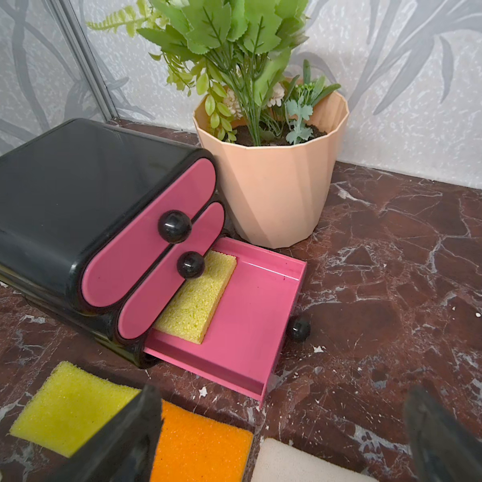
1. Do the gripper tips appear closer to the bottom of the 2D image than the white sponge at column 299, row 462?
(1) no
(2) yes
1
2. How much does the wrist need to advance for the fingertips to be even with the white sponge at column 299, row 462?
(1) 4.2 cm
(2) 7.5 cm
2
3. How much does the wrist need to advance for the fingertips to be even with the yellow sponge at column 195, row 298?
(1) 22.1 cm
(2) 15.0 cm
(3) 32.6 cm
1
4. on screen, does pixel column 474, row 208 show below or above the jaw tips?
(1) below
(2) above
2
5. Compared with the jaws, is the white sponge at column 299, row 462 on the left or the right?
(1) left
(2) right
2
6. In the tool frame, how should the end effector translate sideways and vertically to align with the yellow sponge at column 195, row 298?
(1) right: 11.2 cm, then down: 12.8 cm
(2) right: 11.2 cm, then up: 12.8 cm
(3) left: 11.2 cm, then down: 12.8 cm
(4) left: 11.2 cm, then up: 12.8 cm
3
